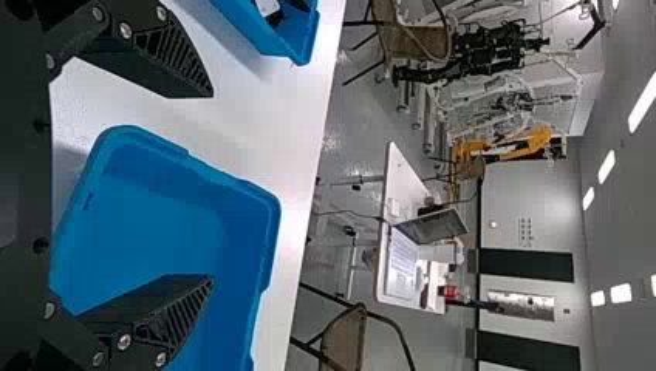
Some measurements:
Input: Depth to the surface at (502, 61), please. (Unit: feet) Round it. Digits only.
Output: 10
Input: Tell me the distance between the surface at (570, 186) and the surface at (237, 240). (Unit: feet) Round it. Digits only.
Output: 28
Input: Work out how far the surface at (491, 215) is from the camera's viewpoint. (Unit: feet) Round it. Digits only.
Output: 26
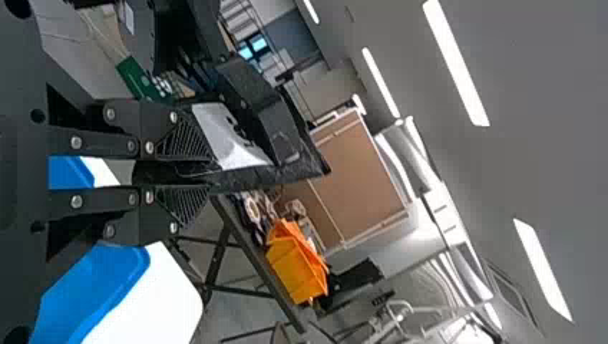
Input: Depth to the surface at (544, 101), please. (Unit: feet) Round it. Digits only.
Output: 8
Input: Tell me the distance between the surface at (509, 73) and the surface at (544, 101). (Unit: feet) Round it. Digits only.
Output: 1
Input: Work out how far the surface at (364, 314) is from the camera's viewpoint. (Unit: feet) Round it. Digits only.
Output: 16
